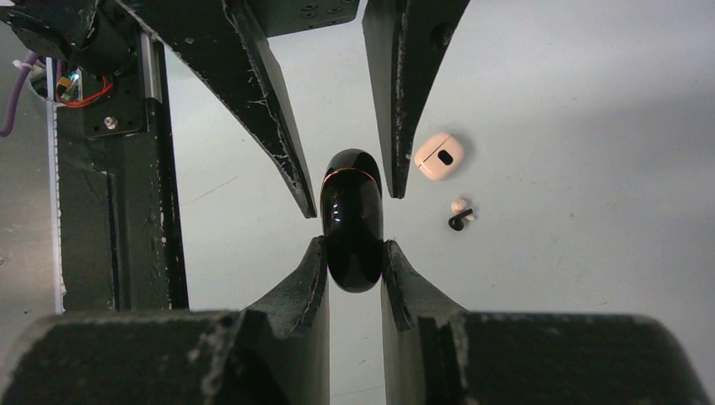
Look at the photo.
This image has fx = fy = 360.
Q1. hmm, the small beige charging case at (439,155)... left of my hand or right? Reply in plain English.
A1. Right, that's it.

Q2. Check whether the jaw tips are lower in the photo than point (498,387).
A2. No.

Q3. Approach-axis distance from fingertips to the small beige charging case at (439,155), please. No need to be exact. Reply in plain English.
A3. Looks like 220mm.

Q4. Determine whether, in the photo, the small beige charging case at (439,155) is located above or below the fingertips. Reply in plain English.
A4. The small beige charging case at (439,155) appears above the fingertips in the photo.

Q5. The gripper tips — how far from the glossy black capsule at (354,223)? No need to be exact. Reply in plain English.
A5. 25mm from the fingertips.

